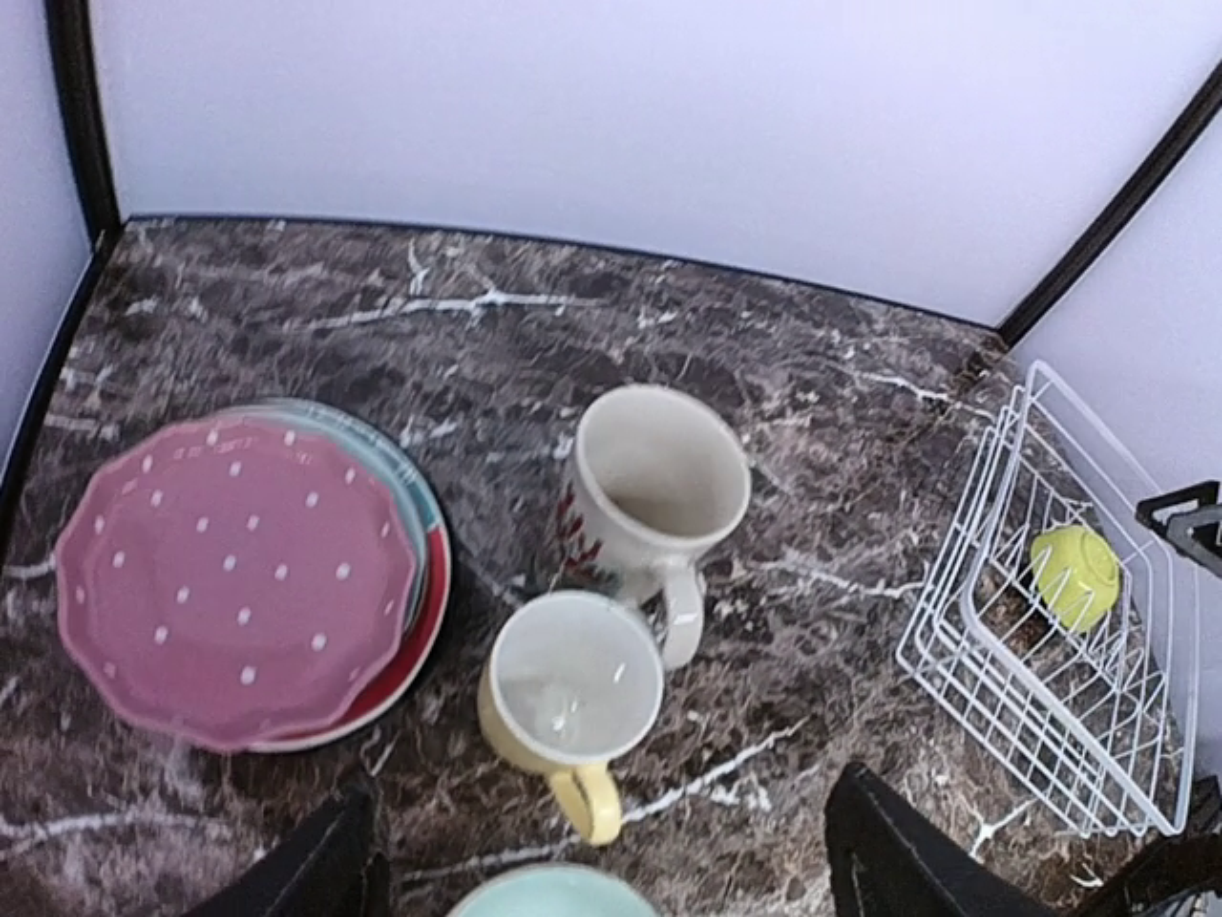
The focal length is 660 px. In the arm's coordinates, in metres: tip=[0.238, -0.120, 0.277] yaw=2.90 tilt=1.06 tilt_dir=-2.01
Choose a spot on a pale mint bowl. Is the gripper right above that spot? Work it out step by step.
Pale mint bowl: pixel (537, 889)
Spot straight below the gripper: (443, 838)
Offset right in the picture ≈ 0.040 m
Offset up in the picture ≈ -0.023 m
Picture right, in the arm's axes = (cos(yaw), sin(yaw)) = (cos(2.90), sin(2.90)) = (-0.971, 0.239)
Picture up, in the arm's axes = (-sin(yaw), cos(yaw)) = (-0.239, -0.971)
Move = offset right × picture right + offset up × picture up = 0.040 × (-0.971, 0.239) + (-0.023) × (-0.239, -0.971) = (-0.033, 0.032) m
Target = tip + move = (0.238, -0.120) + (-0.033, 0.032) = (0.205, -0.088) m
Distance to move = √((-0.033)² + 0.032²) = 0.046 m
Lined up (within 0.02 m)? 0.046 ≥ 0.02, so no
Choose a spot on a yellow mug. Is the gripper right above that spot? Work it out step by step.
Yellow mug: pixel (569, 682)
Spot straight below the gripper: (443, 838)
Offset right in the picture ≈ 0.047 m
Offset up in the picture ≈ 0.076 m
Picture right, in the arm's axes = (cos(yaw), sin(yaw)) = (cos(2.90), sin(2.90)) = (-0.971, 0.239)
Picture up, in the arm's axes = (-sin(yaw), cos(yaw)) = (-0.239, -0.971)
Move = offset right × picture right + offset up × picture up = 0.047 × (-0.971, 0.239) + 0.076 × (-0.239, -0.971) = (-0.064, -0.063) m
Target = tip + move = (0.238, -0.120) + (-0.064, -0.063) = (0.174, -0.183) m
Distance to move = √((-0.064)² + (-0.063)²) = 0.090 m
Lined up (within 0.02 m)? 0.090 ≥ 0.02, so no
